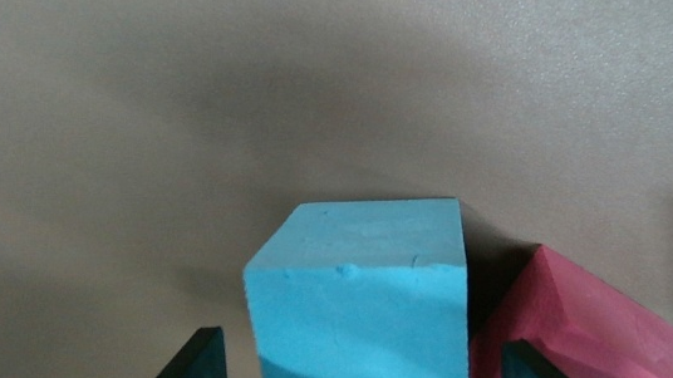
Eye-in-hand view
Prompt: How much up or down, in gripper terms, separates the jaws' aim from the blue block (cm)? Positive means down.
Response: -3.0

